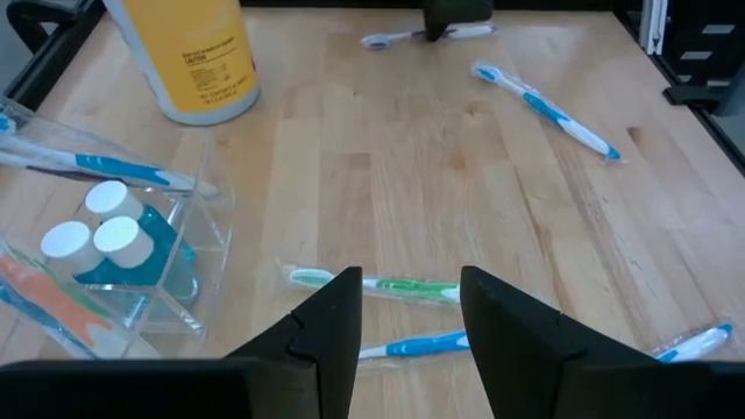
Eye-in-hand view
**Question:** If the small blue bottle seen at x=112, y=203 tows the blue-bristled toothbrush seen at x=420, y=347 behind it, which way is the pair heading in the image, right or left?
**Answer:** left

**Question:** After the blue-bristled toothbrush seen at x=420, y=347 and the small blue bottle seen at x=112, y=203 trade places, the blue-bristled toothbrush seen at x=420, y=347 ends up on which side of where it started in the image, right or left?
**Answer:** left

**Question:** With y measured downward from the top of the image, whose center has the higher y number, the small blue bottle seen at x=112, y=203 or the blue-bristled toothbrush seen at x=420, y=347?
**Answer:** the blue-bristled toothbrush

